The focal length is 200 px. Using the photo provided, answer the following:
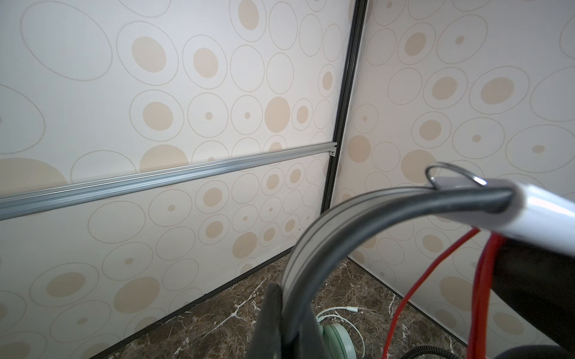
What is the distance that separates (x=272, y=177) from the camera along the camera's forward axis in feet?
2.397

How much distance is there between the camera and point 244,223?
71.9 centimetres

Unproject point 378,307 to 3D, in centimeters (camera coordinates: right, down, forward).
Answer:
(31.6, 40.6, 68.0)

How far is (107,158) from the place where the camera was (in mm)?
415

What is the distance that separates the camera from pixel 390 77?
0.686 meters

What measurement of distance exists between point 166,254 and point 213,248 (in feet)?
0.464

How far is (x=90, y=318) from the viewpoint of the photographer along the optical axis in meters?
0.493

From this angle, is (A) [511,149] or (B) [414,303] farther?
(B) [414,303]

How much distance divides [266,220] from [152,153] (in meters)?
0.443

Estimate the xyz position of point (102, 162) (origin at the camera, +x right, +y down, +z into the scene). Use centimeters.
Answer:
(-37.4, -3.3, 41.2)

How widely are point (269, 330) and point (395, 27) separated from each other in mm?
852

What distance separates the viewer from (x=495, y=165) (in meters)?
0.527

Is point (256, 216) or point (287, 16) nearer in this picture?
point (287, 16)

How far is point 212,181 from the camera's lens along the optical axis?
58.4cm

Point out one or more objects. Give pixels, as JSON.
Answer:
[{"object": "headband", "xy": [314, 248]}]

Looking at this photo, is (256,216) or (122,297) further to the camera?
(256,216)

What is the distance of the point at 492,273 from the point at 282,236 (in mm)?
806

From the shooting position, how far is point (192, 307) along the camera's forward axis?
25.15 inches
